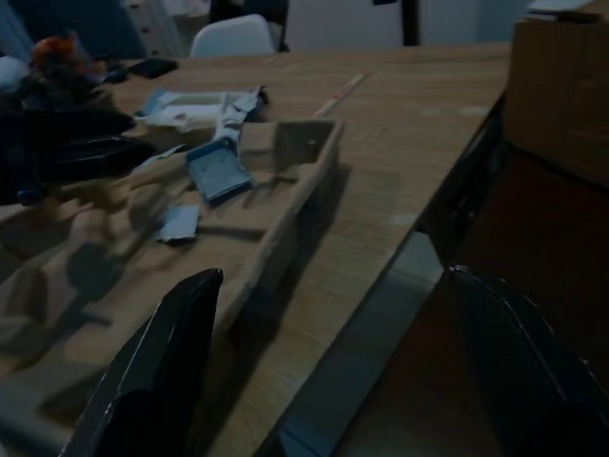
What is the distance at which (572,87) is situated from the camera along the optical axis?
0.274 m

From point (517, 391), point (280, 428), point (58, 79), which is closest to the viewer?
point (517, 391)

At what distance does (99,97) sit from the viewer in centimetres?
63.0

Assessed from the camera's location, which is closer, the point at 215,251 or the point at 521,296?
the point at 521,296

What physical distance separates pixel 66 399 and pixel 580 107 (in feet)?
1.244

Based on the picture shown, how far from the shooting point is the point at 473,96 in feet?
1.456

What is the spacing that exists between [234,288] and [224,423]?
7.3 cm

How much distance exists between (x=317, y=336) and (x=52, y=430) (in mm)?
143

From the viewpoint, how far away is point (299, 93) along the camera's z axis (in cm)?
56.3

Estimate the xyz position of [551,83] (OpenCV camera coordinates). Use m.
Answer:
(0.186, -0.107, 0.287)

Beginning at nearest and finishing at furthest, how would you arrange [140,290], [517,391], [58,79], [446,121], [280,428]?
1. [517,391]
2. [280,428]
3. [140,290]
4. [446,121]
5. [58,79]

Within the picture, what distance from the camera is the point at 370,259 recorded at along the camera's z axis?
0.274m

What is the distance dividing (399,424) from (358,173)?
0.742ft

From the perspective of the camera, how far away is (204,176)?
371 millimetres

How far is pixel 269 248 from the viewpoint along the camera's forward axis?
9.29 inches

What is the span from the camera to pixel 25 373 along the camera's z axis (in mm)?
227

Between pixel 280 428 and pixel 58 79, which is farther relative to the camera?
pixel 58 79

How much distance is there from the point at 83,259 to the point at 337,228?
20.5 cm

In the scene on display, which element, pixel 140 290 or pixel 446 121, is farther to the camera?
pixel 446 121

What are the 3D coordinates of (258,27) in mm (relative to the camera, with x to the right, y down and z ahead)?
(-121, -498, 959)

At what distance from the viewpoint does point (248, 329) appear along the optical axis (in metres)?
0.249

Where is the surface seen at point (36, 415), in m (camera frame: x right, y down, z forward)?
(-0.138, 0.098, 0.193)

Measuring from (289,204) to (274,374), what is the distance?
0.110 m
